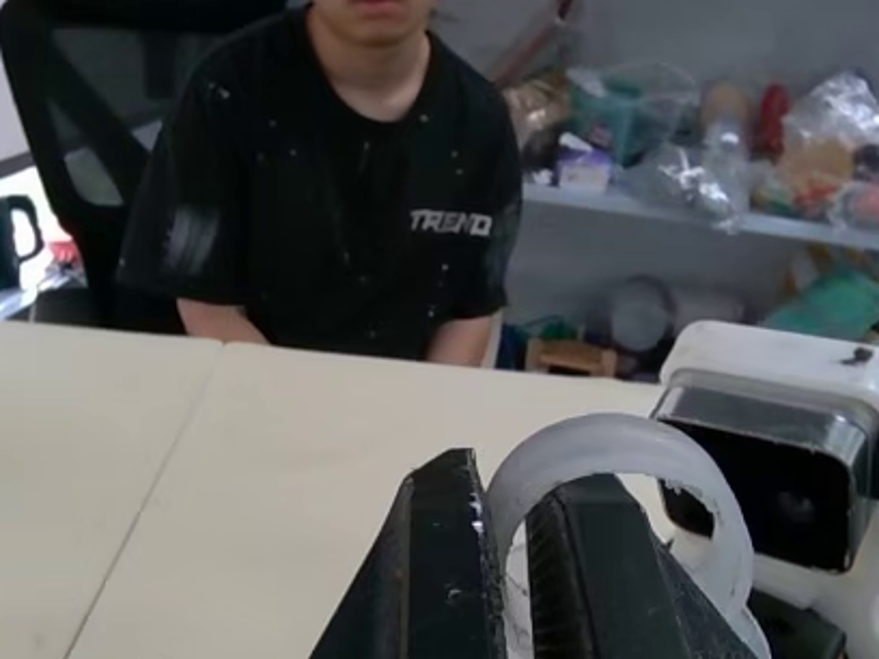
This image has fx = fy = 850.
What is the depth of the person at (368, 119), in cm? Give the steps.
True size ≈ 38.3 cm
Endpoints: (177, 100), (514, 135)
Size in pixels = √((514 - 177)² + (135 - 100)²) = 339 px
Distance = focal length × true size / size in pixels = 850 × 38.3 / 339 = 96.0 cm
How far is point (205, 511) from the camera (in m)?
0.495
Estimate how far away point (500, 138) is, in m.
0.992
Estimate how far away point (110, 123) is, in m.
1.130
